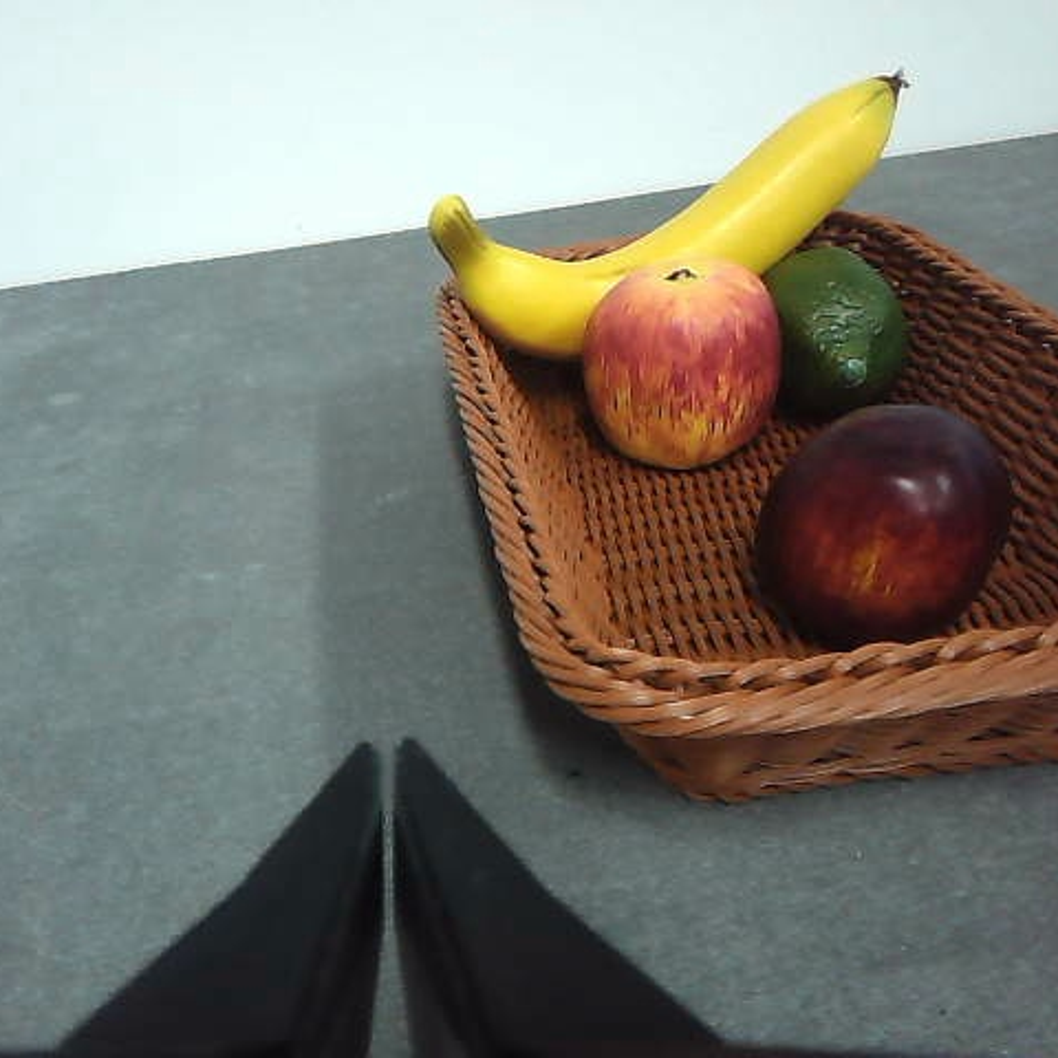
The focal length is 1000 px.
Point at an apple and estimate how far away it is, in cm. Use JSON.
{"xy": [684, 336], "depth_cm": 34.0}
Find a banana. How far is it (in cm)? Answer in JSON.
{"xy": [532, 298], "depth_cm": 39.1}
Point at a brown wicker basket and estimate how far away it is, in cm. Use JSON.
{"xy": [644, 618], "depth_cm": 30.9}
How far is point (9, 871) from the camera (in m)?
0.27
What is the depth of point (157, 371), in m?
0.55
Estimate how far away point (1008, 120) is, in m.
0.70
